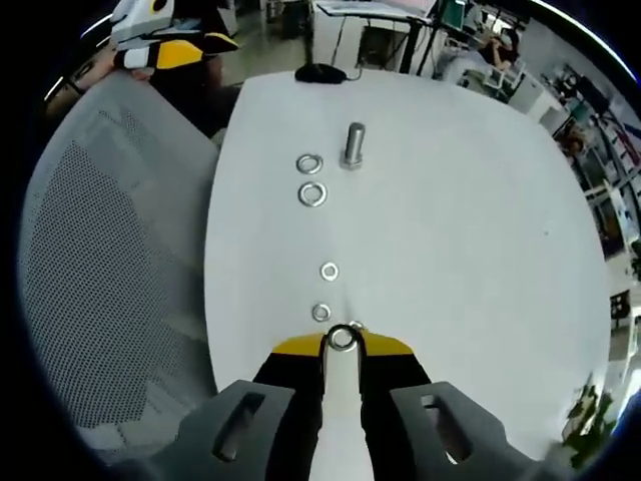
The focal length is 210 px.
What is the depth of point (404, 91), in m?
0.375
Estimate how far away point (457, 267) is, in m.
0.236
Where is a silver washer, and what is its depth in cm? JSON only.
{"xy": [305, 157], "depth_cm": 28.0}
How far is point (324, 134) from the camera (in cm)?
30.1
